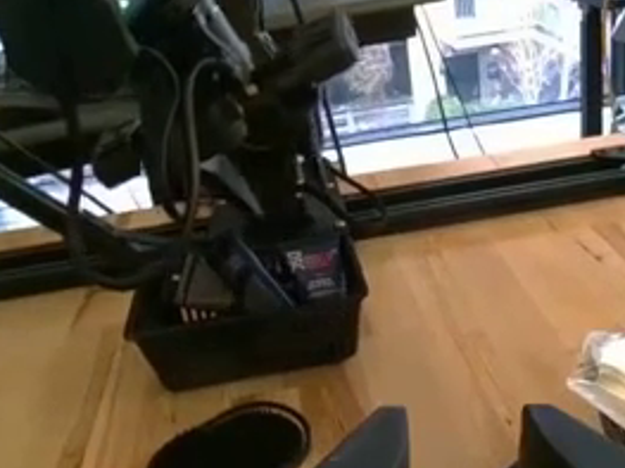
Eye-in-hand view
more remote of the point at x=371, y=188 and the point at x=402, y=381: the point at x=371, y=188
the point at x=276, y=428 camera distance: 18 in
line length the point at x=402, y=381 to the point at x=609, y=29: 88 in
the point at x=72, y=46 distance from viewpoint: 15 in
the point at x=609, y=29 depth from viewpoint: 95 in
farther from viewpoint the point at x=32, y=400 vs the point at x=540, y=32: the point at x=540, y=32
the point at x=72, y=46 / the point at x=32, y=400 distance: 10 in
